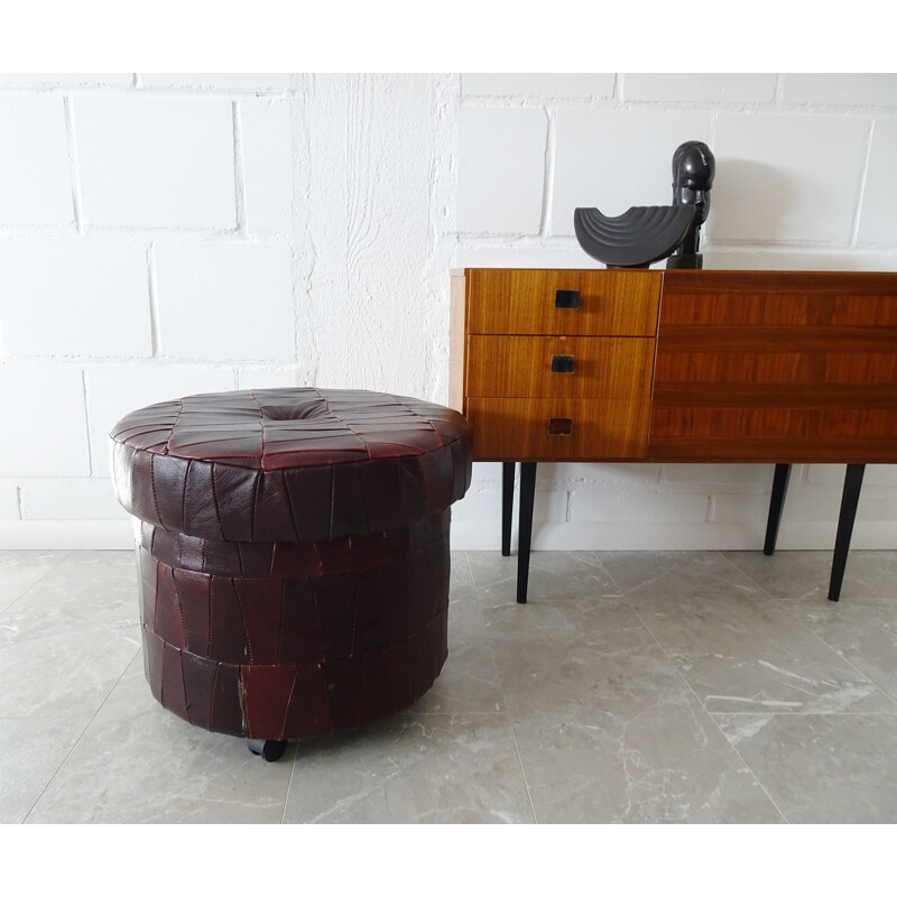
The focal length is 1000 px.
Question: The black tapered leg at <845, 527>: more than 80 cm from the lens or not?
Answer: yes

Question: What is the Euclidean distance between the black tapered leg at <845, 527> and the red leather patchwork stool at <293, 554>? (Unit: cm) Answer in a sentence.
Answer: Measured in 3D, the distance from the black tapered leg at <845, 527> to the red leather patchwork stool at <293, 554> is 112.3 cm.

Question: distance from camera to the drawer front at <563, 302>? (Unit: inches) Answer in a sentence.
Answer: The distance between the lens and the drawer front at <563, 302> is 65.2 in.

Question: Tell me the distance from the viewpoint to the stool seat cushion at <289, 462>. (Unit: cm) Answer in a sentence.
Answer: The stool seat cushion at <289, 462> is at a depth of 126.2 cm.

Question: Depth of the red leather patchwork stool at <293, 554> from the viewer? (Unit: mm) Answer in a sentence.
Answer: The distance between the lens and the red leather patchwork stool at <293, 554> is 1291 mm.

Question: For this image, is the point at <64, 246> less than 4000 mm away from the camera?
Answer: yes

